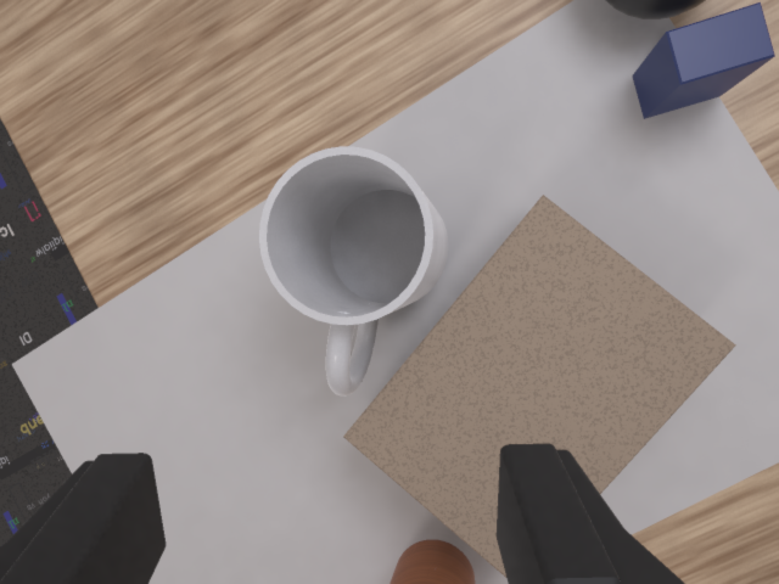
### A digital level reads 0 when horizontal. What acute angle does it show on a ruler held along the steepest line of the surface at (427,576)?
89°

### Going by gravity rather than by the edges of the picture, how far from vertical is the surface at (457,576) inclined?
1°

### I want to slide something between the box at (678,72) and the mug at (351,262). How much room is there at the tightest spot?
4 inches

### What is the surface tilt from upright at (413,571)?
1°

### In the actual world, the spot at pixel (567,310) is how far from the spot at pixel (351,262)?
5 inches

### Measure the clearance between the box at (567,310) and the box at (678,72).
3 inches

